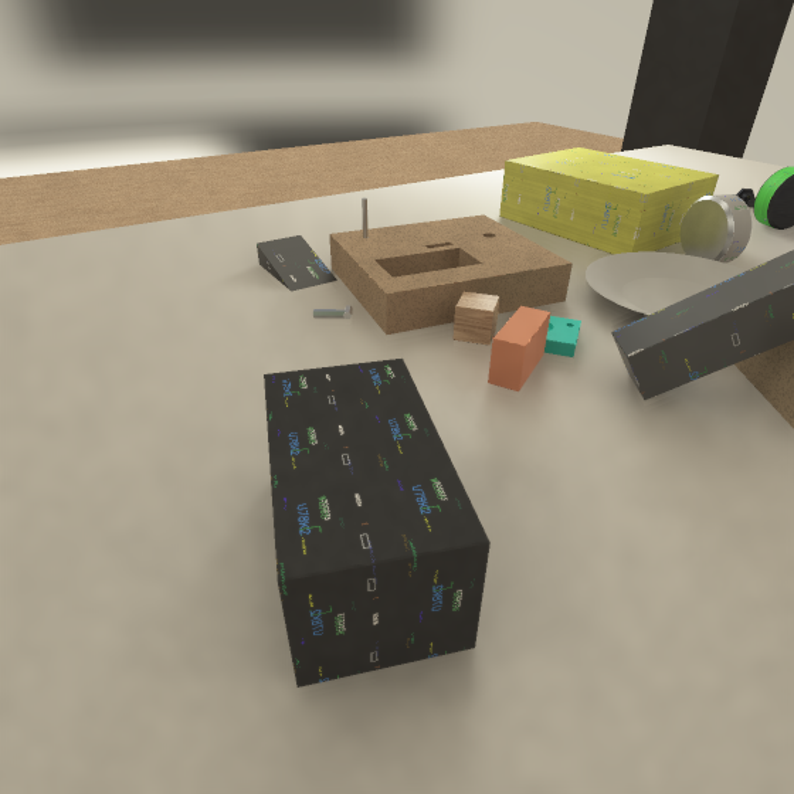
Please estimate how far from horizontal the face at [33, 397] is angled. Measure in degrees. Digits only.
0
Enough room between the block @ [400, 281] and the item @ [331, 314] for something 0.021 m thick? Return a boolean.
False
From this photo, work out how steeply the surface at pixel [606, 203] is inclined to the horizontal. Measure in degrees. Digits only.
90
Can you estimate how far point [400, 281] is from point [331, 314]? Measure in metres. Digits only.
0.083
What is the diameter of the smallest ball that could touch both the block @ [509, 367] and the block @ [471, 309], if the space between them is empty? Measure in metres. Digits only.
0.023
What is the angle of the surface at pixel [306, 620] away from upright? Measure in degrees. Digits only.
0
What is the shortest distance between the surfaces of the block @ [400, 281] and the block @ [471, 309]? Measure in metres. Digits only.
0.006
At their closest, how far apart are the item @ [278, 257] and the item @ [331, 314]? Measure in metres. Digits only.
0.071
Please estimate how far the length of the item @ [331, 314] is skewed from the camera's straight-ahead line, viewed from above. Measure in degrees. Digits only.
90
